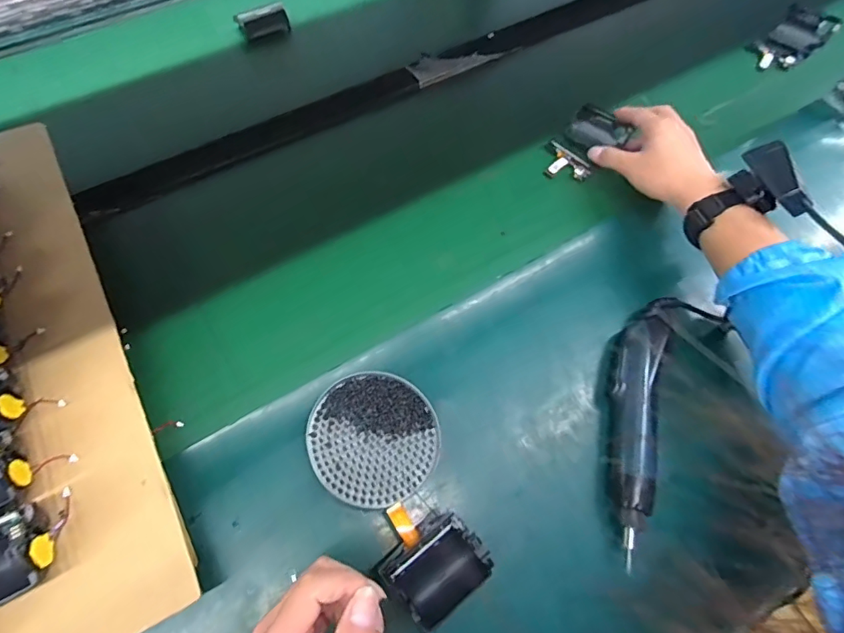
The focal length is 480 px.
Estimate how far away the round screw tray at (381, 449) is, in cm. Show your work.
Endpoints: (373, 371), (373, 509)
Actual size ≈ 12.3 cm
Size in the image = 509 − 371 = 138 px
Distance = focal length × actual size / size in the image = 480 × 12.3 / 138 = 42.8 cm
